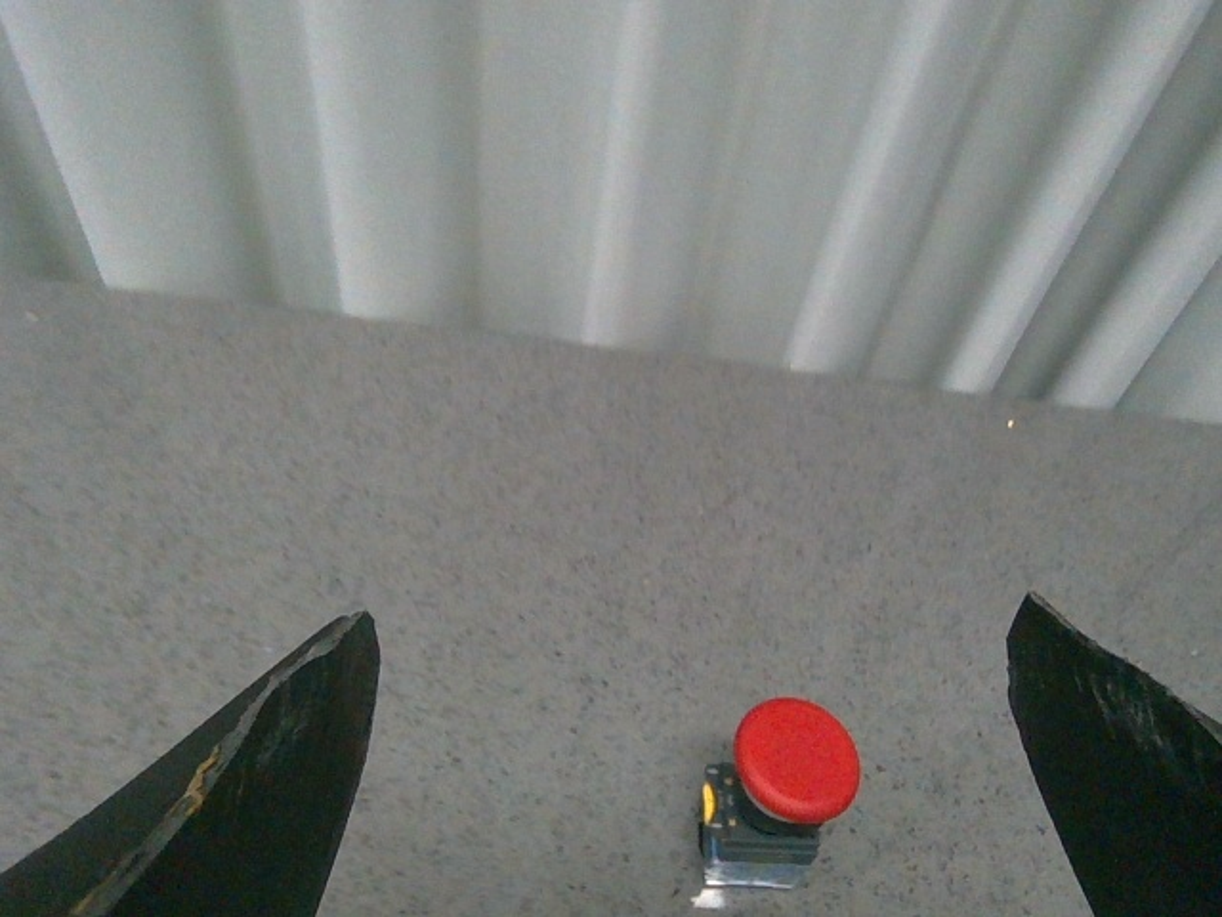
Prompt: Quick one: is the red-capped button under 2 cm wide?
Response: No.

